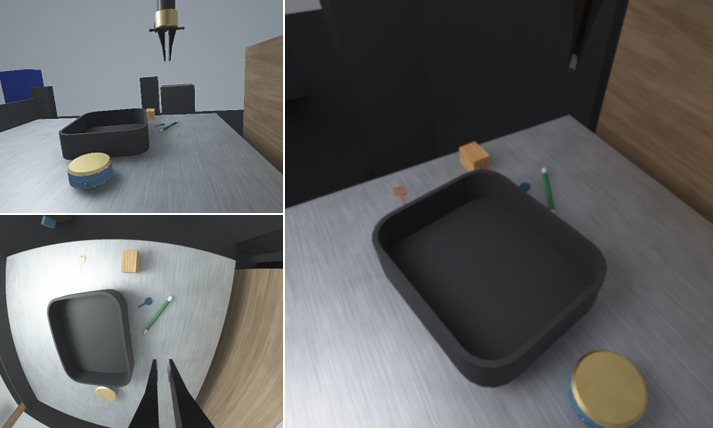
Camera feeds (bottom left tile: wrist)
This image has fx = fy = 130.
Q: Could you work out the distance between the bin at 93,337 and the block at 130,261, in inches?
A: ~10.0in
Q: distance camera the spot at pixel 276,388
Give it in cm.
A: ~18.3cm
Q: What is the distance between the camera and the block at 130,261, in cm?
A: ~29.3cm
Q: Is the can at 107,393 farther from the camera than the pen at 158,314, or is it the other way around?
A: the can
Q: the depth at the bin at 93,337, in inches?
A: ~16.0in
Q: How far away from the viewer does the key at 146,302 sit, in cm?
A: ~35.7cm
